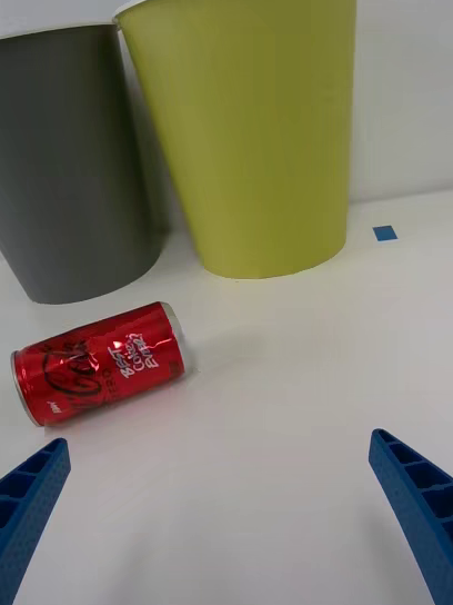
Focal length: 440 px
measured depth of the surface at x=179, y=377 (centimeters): 30.3
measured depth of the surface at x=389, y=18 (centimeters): 44.6
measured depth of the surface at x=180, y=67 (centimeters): 32.7
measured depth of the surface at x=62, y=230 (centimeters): 41.0
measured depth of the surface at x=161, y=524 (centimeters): 20.4
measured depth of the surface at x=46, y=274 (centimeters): 43.1
